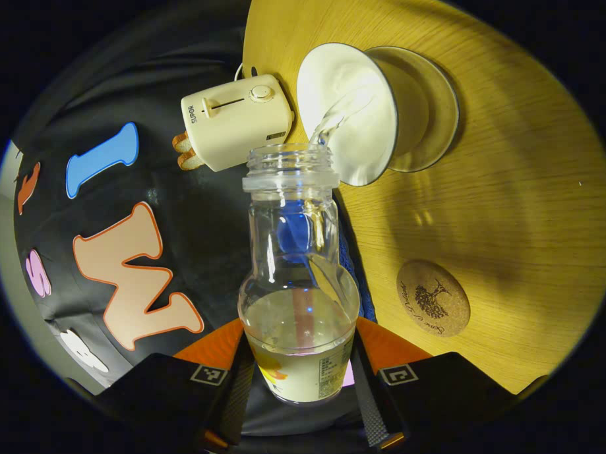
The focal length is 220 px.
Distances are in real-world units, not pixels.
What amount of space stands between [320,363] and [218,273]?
428 millimetres

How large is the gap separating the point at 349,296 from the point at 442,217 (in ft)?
0.336

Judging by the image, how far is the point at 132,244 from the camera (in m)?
0.383

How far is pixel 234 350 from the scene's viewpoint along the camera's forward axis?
0.090m

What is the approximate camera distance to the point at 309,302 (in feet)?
0.286

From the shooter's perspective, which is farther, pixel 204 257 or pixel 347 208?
pixel 204 257

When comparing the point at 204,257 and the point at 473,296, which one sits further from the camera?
the point at 204,257

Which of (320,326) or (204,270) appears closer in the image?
(320,326)

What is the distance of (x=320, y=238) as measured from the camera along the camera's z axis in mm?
89

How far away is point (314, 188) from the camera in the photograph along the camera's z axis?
3.32 inches

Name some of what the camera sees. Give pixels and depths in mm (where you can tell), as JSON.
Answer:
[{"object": "white teacup", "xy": [347, 113]}, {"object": "clear water bottle", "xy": [297, 279]}, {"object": "saucer", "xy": [443, 113], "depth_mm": 82}, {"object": "round cork coaster", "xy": [432, 299], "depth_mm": 169}]

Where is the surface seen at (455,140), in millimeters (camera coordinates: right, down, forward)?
(95, -62, 96)

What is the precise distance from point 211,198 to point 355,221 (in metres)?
0.350

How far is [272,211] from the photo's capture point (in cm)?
8.4

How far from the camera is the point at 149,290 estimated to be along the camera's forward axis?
1.283 ft

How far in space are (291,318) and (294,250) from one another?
1.40 inches

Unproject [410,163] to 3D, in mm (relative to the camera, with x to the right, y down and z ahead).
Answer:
(73, -50, 125)

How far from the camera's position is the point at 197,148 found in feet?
0.872
